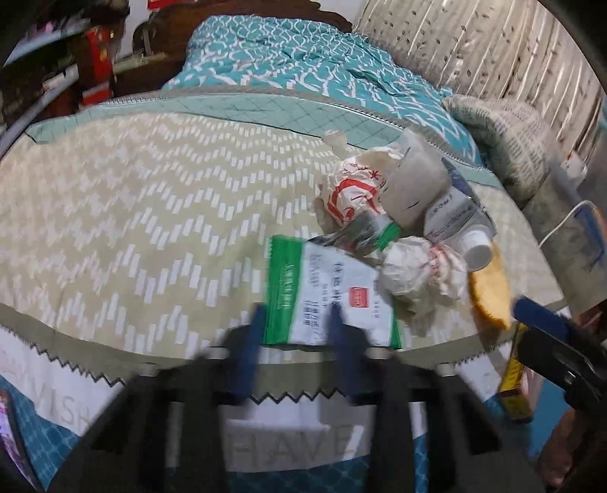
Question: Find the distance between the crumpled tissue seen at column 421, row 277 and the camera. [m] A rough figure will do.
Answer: 0.13

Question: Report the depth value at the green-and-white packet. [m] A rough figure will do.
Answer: 0.14

